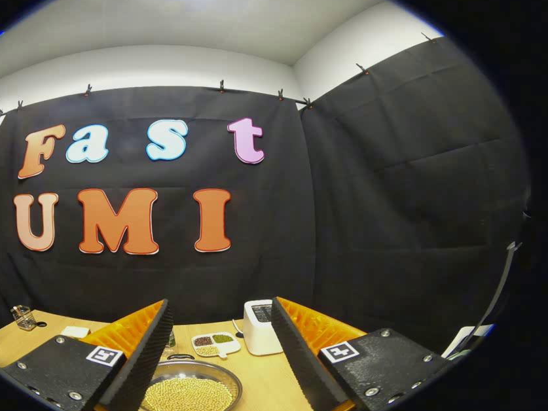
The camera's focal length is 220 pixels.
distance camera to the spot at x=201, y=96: 35.6 inches.
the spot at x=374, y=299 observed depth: 27.8 inches.
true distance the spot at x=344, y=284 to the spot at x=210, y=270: 23.5 inches.
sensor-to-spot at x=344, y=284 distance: 33.7 inches.
